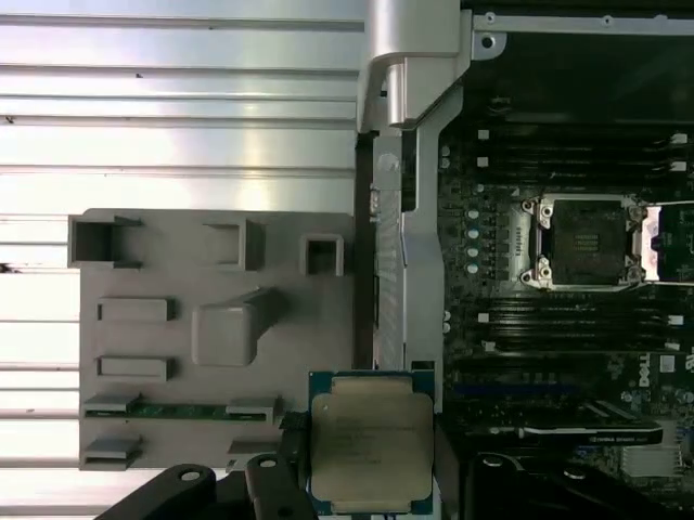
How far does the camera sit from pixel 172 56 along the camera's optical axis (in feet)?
1.122

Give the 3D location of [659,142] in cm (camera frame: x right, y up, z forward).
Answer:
(24.1, 9.5, 32.6)

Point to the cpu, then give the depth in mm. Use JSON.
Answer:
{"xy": [371, 444], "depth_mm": 146}

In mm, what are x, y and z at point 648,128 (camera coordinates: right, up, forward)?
(235, 107, 330)

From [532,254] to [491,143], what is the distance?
3.58 inches

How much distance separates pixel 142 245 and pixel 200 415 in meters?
0.140

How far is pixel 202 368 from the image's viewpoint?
13.39 inches

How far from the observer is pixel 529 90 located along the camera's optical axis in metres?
0.264

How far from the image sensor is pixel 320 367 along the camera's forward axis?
1.124 ft

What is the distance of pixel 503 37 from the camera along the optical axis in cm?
18.1

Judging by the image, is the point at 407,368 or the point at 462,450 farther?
the point at 407,368

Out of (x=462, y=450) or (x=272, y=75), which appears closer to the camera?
(x=462, y=450)

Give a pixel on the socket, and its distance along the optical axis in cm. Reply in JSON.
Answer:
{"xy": [586, 244], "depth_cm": 33.1}

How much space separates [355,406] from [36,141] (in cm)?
35.2

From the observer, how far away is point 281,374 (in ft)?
1.122

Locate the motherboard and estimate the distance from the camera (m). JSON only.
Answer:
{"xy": [510, 326], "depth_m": 0.332}

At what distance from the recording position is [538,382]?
33.5 centimetres

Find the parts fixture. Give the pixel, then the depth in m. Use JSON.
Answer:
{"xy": [218, 326], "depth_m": 0.202}

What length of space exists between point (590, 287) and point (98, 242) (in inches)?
14.96

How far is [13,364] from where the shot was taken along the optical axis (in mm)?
345

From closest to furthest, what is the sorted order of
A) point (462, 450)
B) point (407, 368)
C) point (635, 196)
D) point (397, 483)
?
1. point (462, 450)
2. point (397, 483)
3. point (407, 368)
4. point (635, 196)

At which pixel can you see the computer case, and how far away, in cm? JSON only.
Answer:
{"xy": [407, 217], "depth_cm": 19.4}
